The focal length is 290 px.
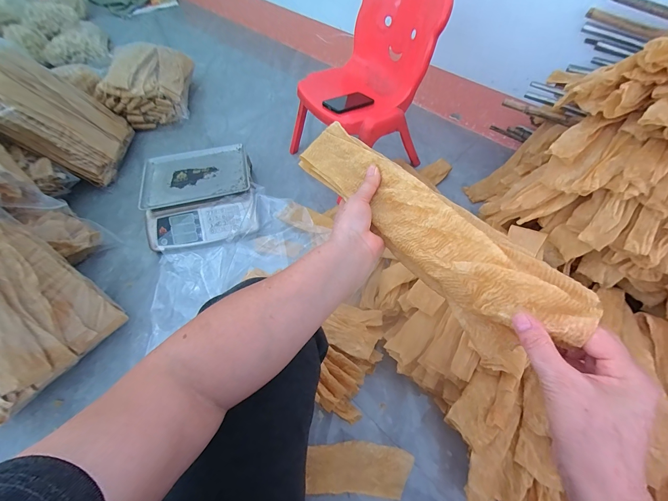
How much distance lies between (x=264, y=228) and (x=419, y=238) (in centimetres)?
66.5

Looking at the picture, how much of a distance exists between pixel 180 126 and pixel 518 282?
56.34 inches

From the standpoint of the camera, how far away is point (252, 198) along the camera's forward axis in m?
0.92

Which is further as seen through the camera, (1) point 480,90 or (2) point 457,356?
(1) point 480,90

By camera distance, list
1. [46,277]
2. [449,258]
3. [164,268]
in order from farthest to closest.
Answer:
1. [164,268]
2. [46,277]
3. [449,258]

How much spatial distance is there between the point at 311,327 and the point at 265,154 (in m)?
0.99

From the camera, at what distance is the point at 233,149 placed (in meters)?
1.01

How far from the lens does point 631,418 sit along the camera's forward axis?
0.19 metres

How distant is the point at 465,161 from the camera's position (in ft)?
3.70

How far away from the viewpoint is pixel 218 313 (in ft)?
0.91

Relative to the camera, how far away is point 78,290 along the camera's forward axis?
73.0 centimetres

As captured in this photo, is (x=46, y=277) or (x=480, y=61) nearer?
(x=46, y=277)

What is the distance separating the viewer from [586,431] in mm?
196

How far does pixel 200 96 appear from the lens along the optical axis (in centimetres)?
137.6

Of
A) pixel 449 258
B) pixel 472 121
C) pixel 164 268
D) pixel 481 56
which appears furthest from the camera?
pixel 472 121

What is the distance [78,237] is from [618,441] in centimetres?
117.9

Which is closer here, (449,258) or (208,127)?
(449,258)

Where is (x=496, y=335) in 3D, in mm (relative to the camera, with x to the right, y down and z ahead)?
(170, 89, 301)

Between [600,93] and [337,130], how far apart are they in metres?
0.60

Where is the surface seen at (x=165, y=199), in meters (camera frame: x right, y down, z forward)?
(-0.535, -0.162, 0.910)

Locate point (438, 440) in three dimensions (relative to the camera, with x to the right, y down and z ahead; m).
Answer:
(0.233, 0.423, 0.641)

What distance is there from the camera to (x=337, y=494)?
1.914 feet

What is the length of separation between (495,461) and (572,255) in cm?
46.6
